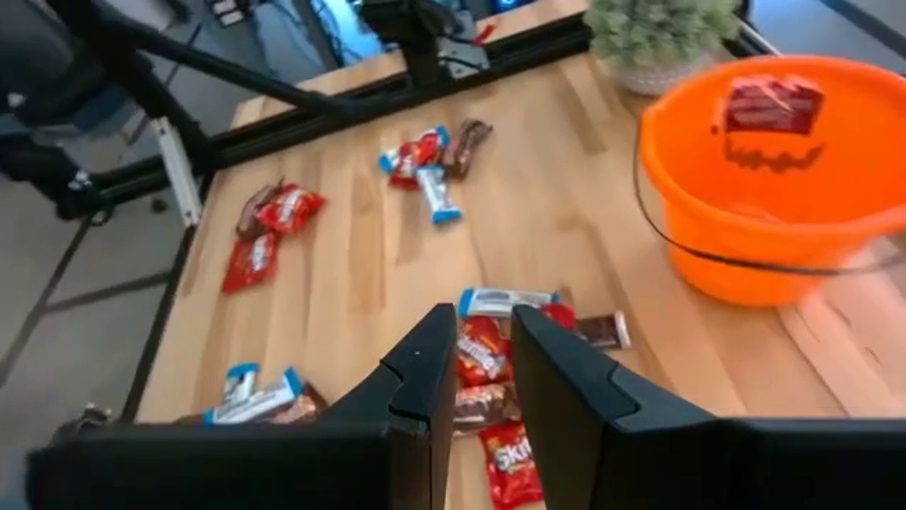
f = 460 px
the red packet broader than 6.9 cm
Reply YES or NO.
NO
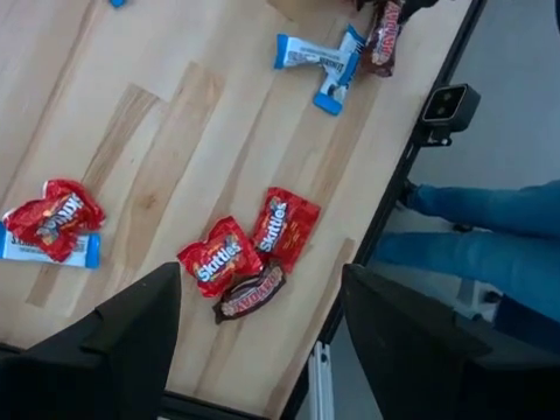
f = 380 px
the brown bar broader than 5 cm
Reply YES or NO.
NO
